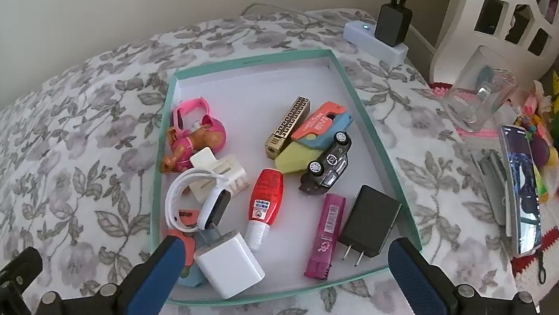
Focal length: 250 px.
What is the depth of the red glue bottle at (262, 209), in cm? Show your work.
Actual size ≈ 2.6 cm
Opposite edges: (248, 206), (278, 213)
Size in pixels = √((278 − 248)² + (213 − 206)²) = 31 px
Distance from the camera = focal length × actual size / size in pixels = 250 × 2.6 / 31 = 21.0 cm
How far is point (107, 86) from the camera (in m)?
0.353
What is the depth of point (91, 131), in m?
0.299
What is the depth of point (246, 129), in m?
0.281
